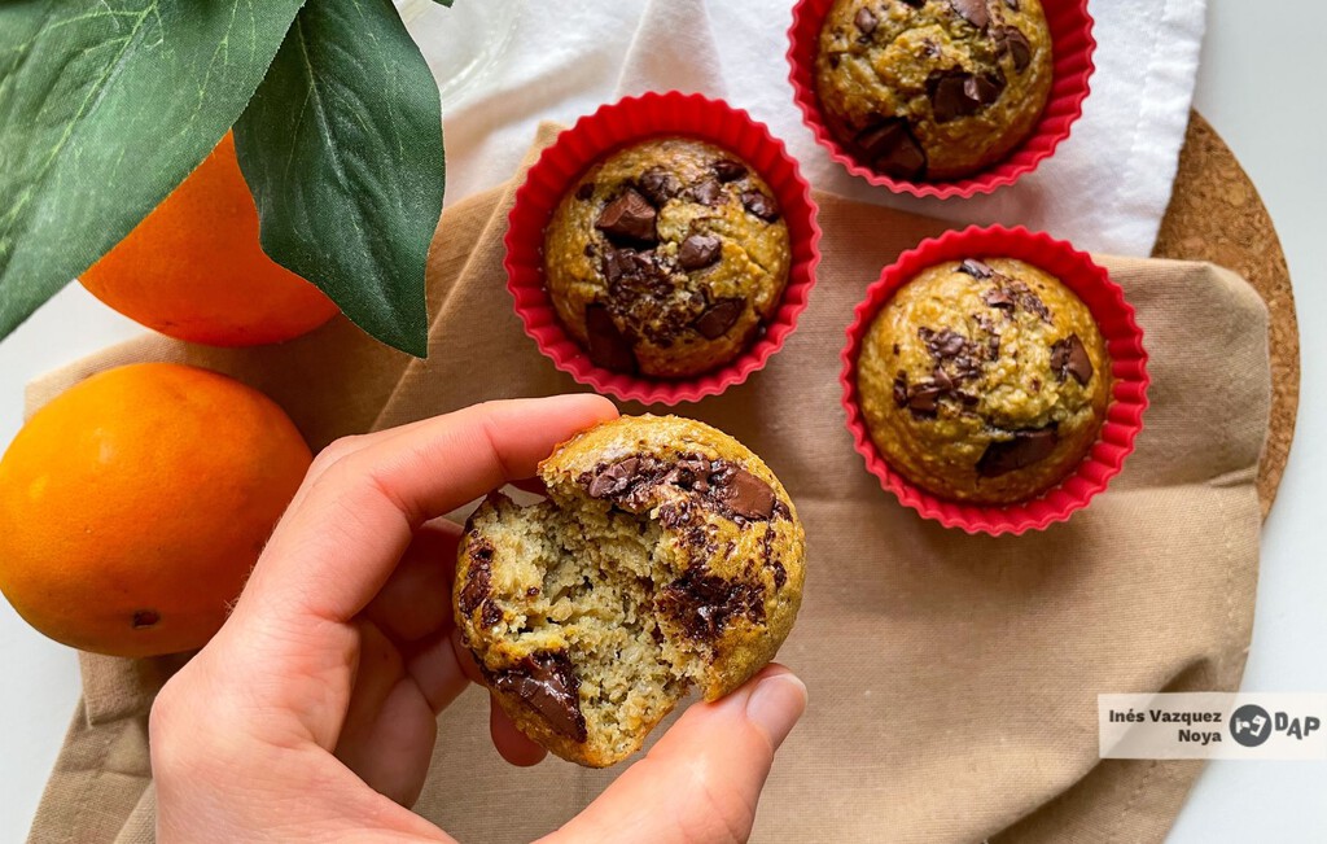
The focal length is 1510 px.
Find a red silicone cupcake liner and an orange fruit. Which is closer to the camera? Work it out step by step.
Red silicone cupcake liner: pixel (611, 139), depth ≈ 34.7 cm
Orange fruit: pixel (207, 269), depth ≈ 30.9 cm
Compare the depths: 30.9 < 34.7
Closer: orange fruit
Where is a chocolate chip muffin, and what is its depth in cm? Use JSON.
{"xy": [629, 582], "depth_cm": 28.3}
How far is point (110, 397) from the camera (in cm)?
31.6
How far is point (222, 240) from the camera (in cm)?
30.7
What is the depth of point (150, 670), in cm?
34.9
